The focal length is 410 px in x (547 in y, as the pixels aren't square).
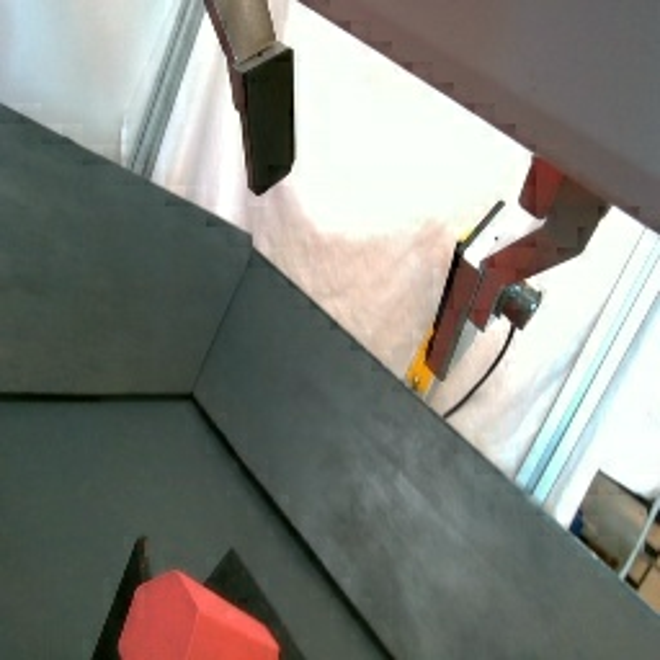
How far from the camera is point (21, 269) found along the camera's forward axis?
0.37 meters

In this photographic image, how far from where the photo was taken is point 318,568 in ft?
1.38

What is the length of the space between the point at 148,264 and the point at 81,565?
282 mm

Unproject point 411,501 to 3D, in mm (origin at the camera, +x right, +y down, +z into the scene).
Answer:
(99, 140, 447)

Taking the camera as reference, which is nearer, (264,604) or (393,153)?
(264,604)

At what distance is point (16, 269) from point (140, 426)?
160 mm

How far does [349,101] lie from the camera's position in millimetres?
701

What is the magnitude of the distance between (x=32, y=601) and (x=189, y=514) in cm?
14.1

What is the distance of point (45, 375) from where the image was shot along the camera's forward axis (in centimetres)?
37.6

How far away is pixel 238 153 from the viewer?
0.83 metres

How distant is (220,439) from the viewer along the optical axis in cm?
49.9

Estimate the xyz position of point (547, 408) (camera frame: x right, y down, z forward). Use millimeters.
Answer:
(298, 75, 529)

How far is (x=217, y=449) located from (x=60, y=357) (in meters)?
0.18

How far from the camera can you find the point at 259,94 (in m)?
0.14

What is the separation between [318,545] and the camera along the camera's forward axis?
42.2 centimetres

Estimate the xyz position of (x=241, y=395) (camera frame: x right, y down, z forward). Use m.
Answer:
(-0.104, 0.061, 0.520)

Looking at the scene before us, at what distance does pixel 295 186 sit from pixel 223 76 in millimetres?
304

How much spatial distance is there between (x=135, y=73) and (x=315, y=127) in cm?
51.2

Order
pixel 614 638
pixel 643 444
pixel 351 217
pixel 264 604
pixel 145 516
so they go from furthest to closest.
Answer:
pixel 351 217 → pixel 643 444 → pixel 614 638 → pixel 145 516 → pixel 264 604

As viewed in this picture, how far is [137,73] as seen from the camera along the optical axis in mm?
947

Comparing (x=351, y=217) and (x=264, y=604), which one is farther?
(x=351, y=217)

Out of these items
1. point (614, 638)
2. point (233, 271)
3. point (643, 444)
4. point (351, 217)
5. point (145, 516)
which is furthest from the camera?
point (351, 217)

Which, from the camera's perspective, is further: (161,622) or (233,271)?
(233,271)
